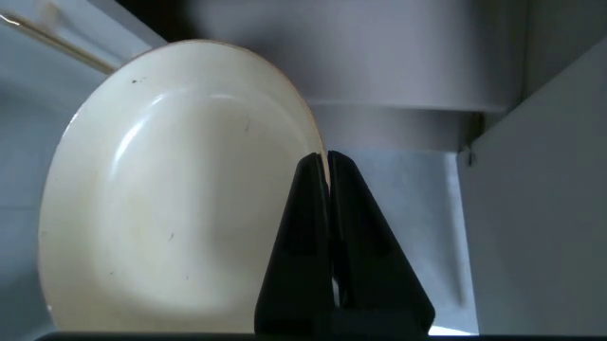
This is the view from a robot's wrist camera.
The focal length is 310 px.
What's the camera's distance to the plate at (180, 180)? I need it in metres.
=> 0.176 m
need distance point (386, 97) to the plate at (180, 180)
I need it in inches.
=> 14.1 in
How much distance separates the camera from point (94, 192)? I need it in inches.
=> 6.9 in
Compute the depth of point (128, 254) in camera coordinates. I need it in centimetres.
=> 17.3 cm
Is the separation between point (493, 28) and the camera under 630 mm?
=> yes
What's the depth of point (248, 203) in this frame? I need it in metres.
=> 0.168 m
